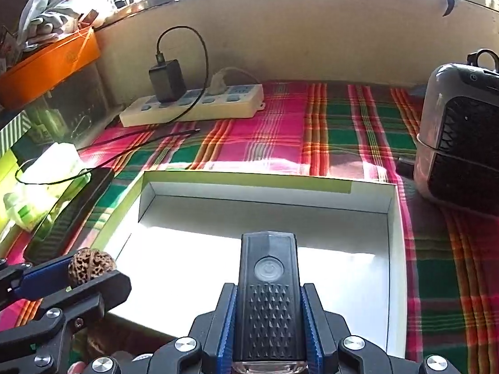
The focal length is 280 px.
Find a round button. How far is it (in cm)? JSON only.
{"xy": [268, 269], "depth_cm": 11.9}
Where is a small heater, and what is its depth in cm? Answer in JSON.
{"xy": [484, 125], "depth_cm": 15.1}
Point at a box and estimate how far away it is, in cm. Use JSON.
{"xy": [173, 233], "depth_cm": 24.8}
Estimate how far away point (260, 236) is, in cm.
13.1
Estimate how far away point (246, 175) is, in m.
0.238
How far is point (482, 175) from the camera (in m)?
0.175
